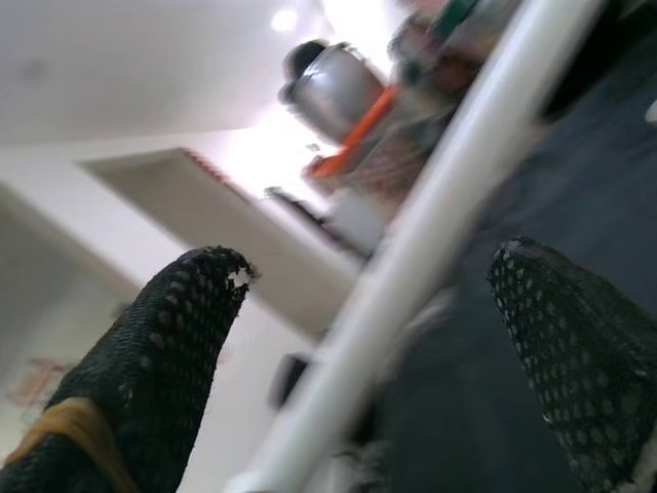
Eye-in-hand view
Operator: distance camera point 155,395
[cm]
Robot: About 6.2 centimeters.
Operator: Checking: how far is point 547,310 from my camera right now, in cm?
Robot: It's about 7.8 centimeters away.
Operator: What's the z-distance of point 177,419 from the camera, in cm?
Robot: The camera is 6.6 centimeters from point 177,419.
